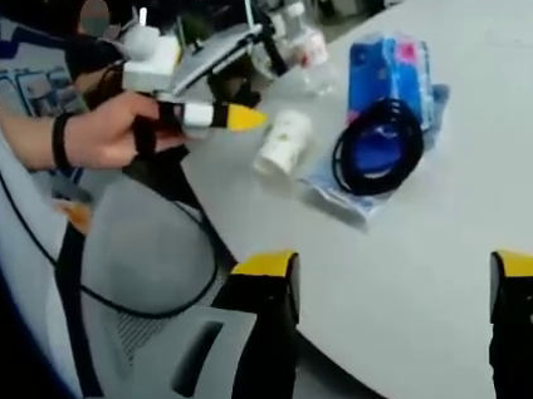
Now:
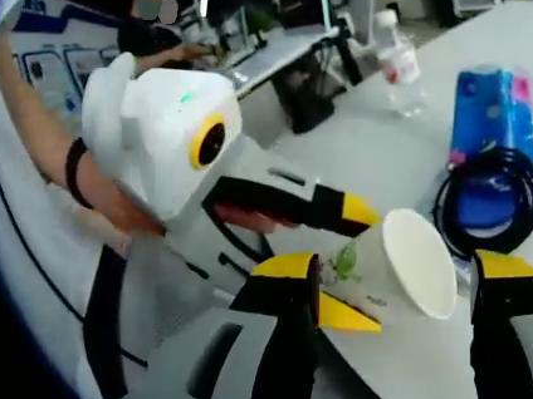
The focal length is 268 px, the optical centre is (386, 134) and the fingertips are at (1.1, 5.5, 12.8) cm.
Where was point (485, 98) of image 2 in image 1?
[374, 63]
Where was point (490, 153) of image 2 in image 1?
[377, 106]
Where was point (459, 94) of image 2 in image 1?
[352, 64]
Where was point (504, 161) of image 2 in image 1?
[391, 112]
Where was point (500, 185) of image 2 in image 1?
[388, 133]
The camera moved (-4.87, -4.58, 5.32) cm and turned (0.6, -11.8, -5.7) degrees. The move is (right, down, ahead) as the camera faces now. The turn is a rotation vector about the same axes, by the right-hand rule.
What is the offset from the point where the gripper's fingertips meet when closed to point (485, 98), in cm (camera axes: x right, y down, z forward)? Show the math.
Same point in image 1: (374, 63)
Lens distortion: too large to triangulate
Estimated depth ≈ 28.8 cm
Right of the camera ≈ 11.3 cm
Down from the camera ≈ -4.1 cm
From the fingertips = (right, down, depth) - fingertips = (11.3, -4.1, 28.8) - (1.1, 5.5, 12.8) = (10.2, -9.6, 16.0) cm
Between the fingers? no
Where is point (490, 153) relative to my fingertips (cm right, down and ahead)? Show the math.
Same point in image 1: (377, 106)
Lens distortion: too large to triangulate
Estimated depth ≈ 25.7 cm
Right of the camera ≈ 10.6 cm
Down from the camera ≈ 2.0 cm
From the fingertips = (right, down, depth) - fingertips = (10.6, 2.0, 25.7) - (1.1, 5.5, 12.8) = (9.5, -3.5, 12.9) cm
Between the fingers? no
